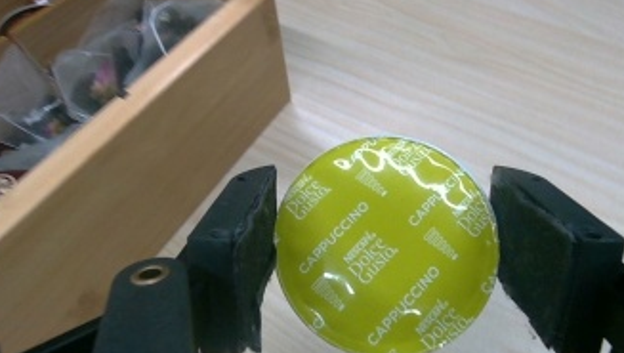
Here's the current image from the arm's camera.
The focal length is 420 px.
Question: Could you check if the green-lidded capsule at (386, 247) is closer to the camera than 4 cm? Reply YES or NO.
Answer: NO

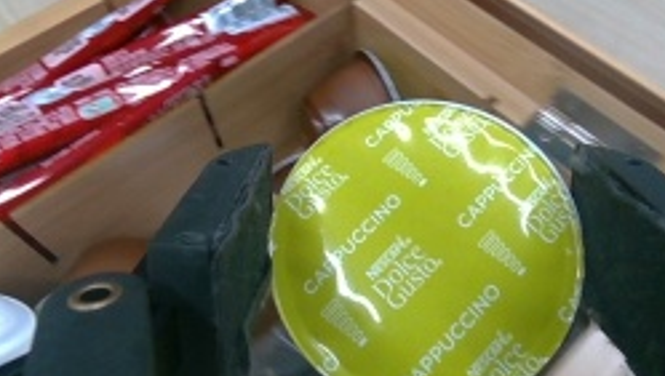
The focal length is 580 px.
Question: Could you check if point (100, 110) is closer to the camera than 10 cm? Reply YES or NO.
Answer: NO

